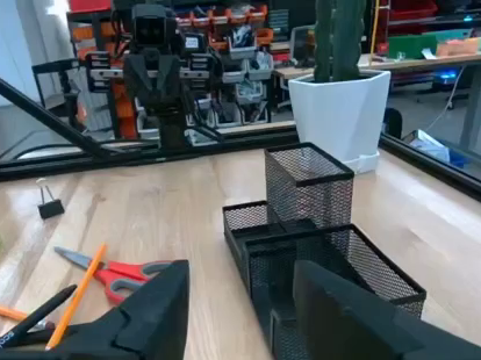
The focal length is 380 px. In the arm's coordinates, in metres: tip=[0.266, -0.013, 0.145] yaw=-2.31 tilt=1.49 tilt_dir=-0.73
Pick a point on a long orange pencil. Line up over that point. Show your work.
Long orange pencil: pixel (62, 325)
Going straight down, the gripper lands: below the image
Offset right in the image: about -0.147 m
Offset up in the image: about 0.152 m
Image right, in the arm's axes = (cos(yaw), sin(yaw)) = (cos(-2.31), sin(-2.31)) = (-0.674, -0.739)
Image up, in the arm's axes = (-sin(yaw), cos(yaw)) = (0.739, -0.674)
Move = offset right * image right + offset up * image up = -0.147 * (-0.674, -0.739) + 0.152 * (0.739, -0.674) = (0.211, 0.006) m
Target = tip + move = (0.266, -0.013) + (0.211, 0.006) = (0.477, -0.007) m
Length of the move = sqrt(0.211^2 + 0.006^2) = 0.211 m
Lined up before the move (within 0.02 m)? 0.211 >= 0.02, so no
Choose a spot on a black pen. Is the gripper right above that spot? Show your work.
Black pen: pixel (8, 340)
Going straight down, the gripper lands: below the image
Offset right in the image: about -0.187 m
Offset up in the image: about 0.138 m
Image right, in the arm's axes = (cos(yaw), sin(yaw)) = (cos(-2.31), sin(-2.31)) = (-0.674, -0.739)
Image up, in the arm's axes = (-sin(yaw), cos(yaw)) = (0.739, -0.674)
Move = offset right * image right + offset up * image up = -0.187 * (-0.674, -0.739) + 0.138 * (0.739, -0.674) = (0.228, 0.045) m
Target = tip + move = (0.266, -0.013) + (0.228, 0.045) = (0.494, 0.032) m
Length of the move = sqrt(0.228^2 + 0.045^2) = 0.232 m
Lined up (within 0.02 m)? 0.232 >= 0.02, so no
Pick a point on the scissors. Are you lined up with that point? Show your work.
Scissors: pixel (122, 276)
Going straight down, the gripper lands: below the image
Offset right in the image: about -0.109 m
Offset up in the image: about 0.221 m
Image right, in the arm's axes = (cos(yaw), sin(yaw)) = (cos(-2.31), sin(-2.31)) = (-0.674, -0.739)
Image up, in the arm's axes = (-sin(yaw), cos(yaw)) = (0.739, -0.674)
Move = offset right * image right + offset up * image up = -0.109 * (-0.674, -0.739) + 0.221 * (0.739, -0.674) = (0.237, -0.068) m
Target = tip + move = (0.266, -0.013) + (0.237, -0.068) = (0.503, -0.081) m
Length of the move = sqrt(0.237^2 + (-0.068)^2) = 0.247 m
Lined up (within 0.02 m)? 0.247 >= 0.02, so no
